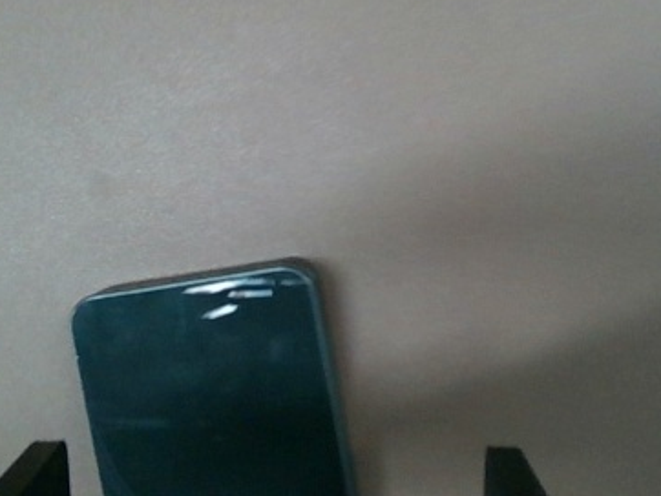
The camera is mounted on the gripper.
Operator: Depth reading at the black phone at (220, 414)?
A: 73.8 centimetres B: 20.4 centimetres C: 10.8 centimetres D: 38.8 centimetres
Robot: B
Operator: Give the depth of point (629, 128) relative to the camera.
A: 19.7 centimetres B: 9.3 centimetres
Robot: A
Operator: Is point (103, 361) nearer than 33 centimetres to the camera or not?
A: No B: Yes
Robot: B
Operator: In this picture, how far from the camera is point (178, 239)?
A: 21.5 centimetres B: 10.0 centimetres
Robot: A
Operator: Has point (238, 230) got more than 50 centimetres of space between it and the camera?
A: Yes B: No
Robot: B
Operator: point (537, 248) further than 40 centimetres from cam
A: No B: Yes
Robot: A
